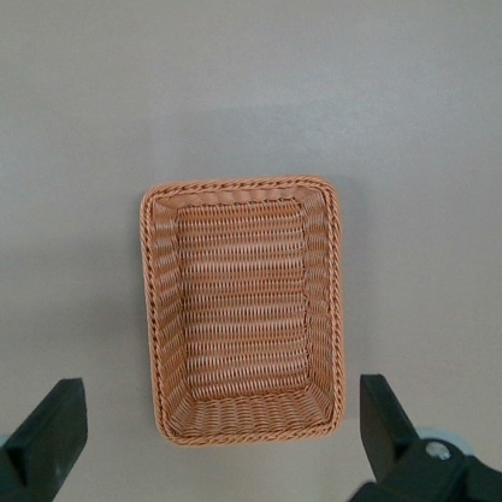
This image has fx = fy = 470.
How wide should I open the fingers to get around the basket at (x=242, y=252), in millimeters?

Somewhere near 238 mm.

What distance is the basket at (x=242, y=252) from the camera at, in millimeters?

The basket at (x=242, y=252) sits about 629 mm away.

